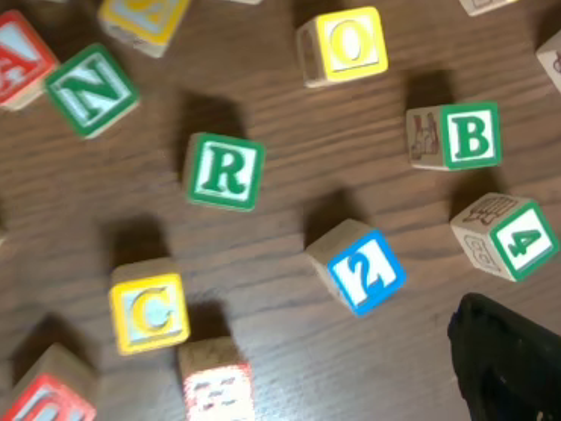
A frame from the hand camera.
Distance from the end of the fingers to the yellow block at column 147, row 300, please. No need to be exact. 12 centimeters
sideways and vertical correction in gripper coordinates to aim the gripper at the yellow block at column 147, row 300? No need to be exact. 3 centimeters to the left / 7 centimeters down
